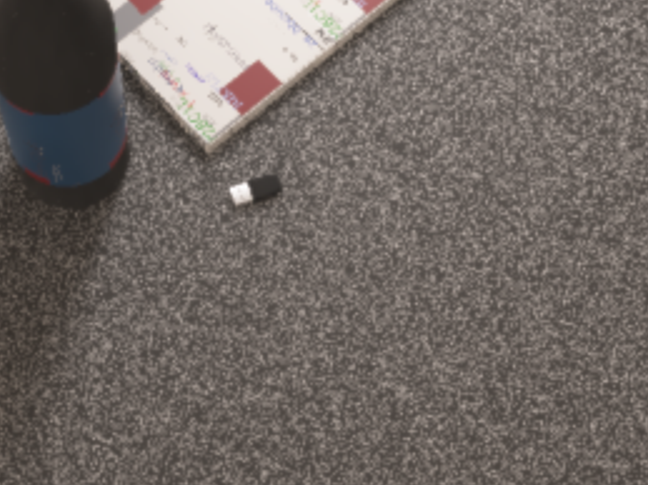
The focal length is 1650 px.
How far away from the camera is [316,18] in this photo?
111.8cm

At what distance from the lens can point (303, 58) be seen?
110.7cm

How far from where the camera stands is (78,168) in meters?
1.014

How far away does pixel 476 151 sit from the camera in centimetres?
110.7

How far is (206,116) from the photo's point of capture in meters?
1.088

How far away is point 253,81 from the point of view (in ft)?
3.605
